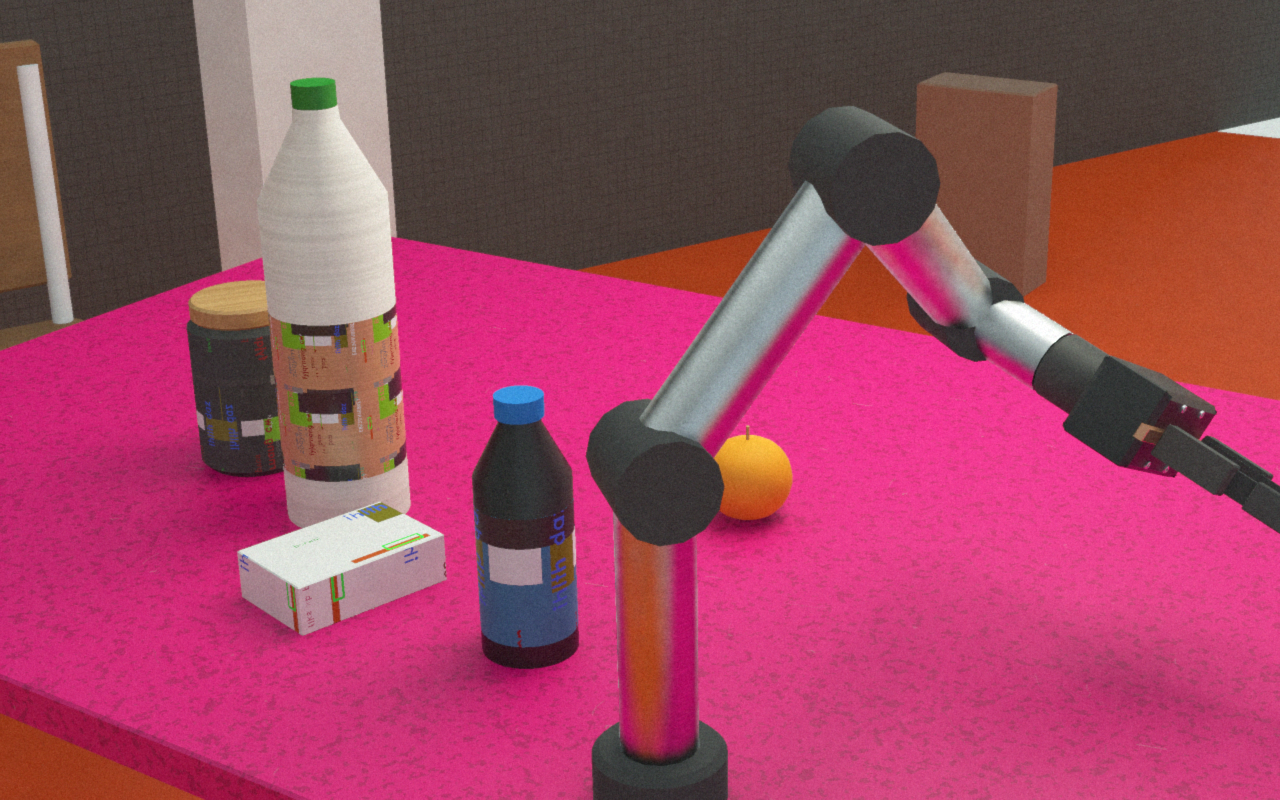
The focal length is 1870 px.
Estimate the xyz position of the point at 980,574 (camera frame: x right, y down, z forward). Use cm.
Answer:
(22.5, 11.5, 123.3)

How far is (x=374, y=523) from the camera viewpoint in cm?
124.7

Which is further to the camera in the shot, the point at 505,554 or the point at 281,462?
the point at 281,462

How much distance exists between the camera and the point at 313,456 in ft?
4.247

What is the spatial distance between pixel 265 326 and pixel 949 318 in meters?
0.528

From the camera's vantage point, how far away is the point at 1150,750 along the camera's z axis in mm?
1030

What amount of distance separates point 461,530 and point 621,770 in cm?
38.6

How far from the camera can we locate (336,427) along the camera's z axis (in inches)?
50.56

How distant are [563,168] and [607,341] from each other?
2.594 m

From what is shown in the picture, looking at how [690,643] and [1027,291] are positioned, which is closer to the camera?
[690,643]

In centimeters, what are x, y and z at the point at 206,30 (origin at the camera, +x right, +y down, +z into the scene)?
(-63.5, -54.1, 273.4)

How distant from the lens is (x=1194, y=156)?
5184 mm

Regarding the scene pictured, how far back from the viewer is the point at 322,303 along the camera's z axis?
4.106 ft

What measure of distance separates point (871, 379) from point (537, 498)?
552 mm

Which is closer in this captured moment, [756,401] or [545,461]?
[545,461]

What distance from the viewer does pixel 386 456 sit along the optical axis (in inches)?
51.55

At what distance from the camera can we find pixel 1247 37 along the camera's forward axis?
5406 millimetres
